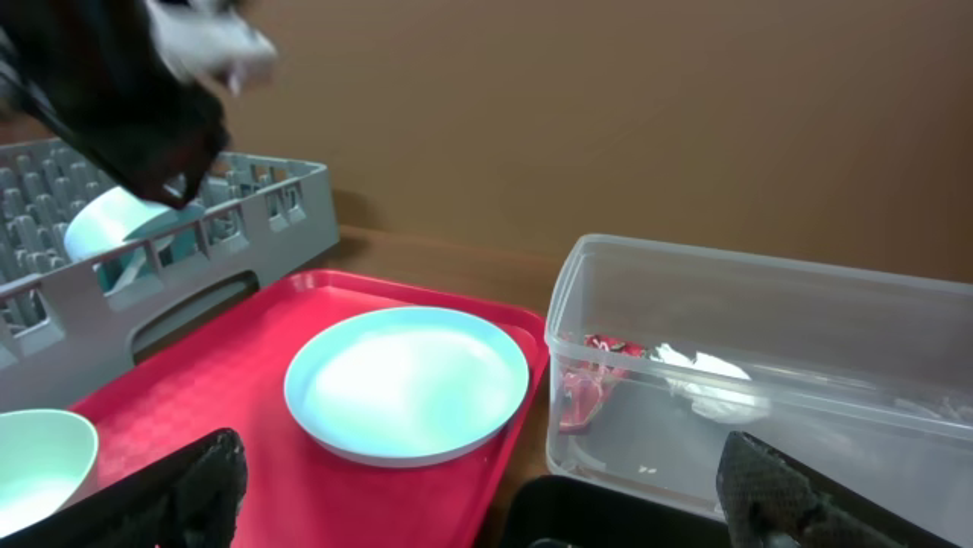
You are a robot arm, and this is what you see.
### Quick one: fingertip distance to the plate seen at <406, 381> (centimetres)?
31.1 centimetres.

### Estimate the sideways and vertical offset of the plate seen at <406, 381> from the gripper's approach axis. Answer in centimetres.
6.2 centimetres left, 17.2 centimetres down.

